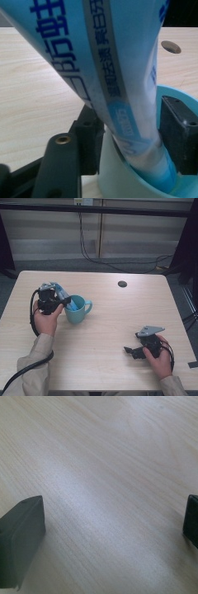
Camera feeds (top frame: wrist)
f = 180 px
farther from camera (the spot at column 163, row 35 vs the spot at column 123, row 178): The spot at column 163, row 35.
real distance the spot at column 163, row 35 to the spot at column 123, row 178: 41 cm.
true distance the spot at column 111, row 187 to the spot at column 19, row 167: 10 cm.
